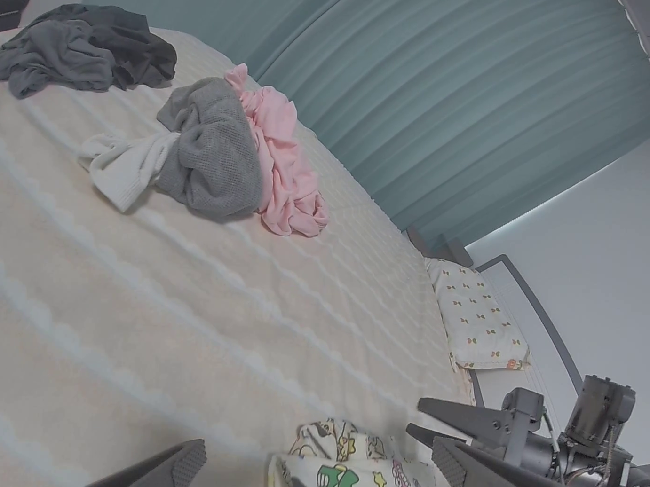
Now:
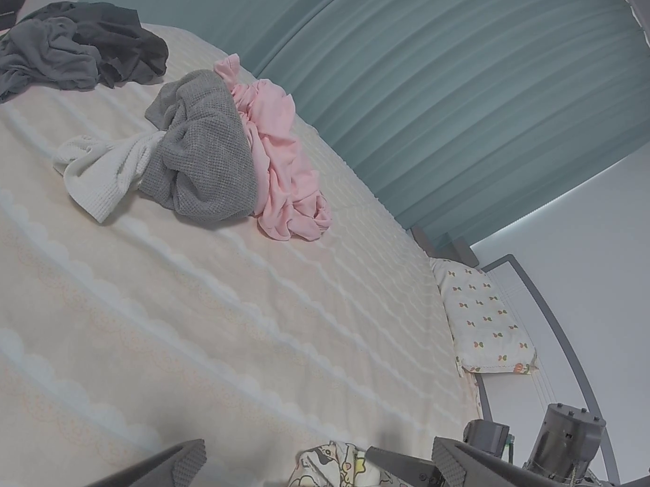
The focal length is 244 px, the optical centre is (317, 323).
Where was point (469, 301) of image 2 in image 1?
[462, 299]
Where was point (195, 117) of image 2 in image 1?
[209, 121]
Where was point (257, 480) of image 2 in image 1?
[260, 448]
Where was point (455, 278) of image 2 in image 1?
[449, 278]
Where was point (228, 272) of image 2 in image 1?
[236, 261]
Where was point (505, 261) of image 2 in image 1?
[499, 261]
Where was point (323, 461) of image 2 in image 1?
[322, 434]
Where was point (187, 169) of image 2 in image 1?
[202, 167]
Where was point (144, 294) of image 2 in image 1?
[162, 276]
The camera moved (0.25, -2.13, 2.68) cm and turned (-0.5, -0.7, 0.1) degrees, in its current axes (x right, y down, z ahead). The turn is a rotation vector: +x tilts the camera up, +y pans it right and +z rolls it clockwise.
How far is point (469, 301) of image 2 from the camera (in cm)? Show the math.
Same point in image 1: (462, 299)
Lens distortion: too large to triangulate
Estimated depth ≈ 100.5 cm
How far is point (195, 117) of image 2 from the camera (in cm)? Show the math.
Same point in image 1: (209, 121)
Lens distortion: too large to triangulate
Estimated depth ≈ 18.6 cm
